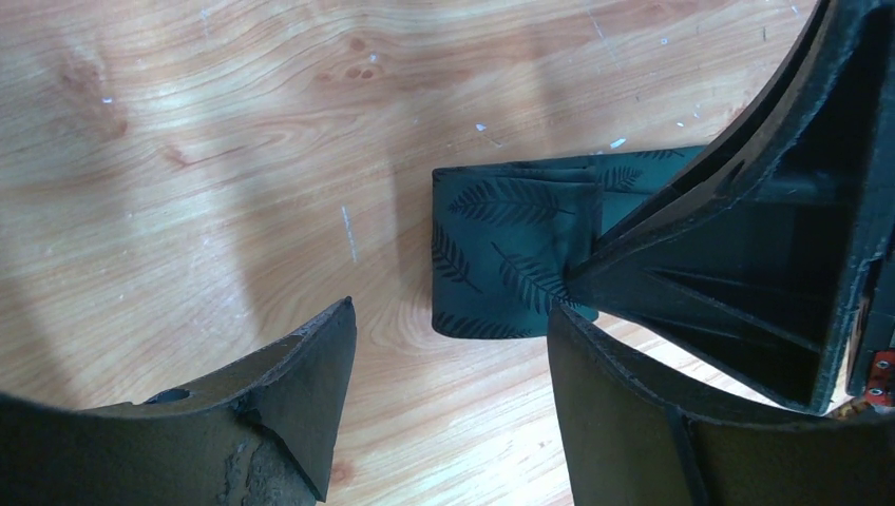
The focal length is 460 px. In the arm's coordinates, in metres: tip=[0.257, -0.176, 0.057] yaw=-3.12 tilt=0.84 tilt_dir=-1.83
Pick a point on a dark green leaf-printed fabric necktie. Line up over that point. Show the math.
Dark green leaf-printed fabric necktie: pixel (524, 213)
Going straight down, the gripper lands at: (432, 297)
Offset right in the picture ≈ 0.027 m
Offset up in the picture ≈ 0.032 m
Picture right, in the arm's axes = (cos(yaw), sin(yaw)) = (cos(-3.12), sin(-3.12)) = (-1.000, -0.022)
Picture up, in the arm's axes = (-sin(yaw), cos(yaw)) = (0.022, -1.000)
Move = offset right · picture right + offset up · picture up = 0.027 · (-1.000, -0.022) + 0.032 · (0.022, -1.000) = (-0.026, -0.033) m
New position = tip + move = (0.257, -0.176) + (-0.026, -0.033) = (0.231, -0.209) m
Length of the move = √((-0.026)² + (-0.033)²) = 0.042 m
Lined up to begin with (within 0.02 m)? 0.042 ≥ 0.02, so no
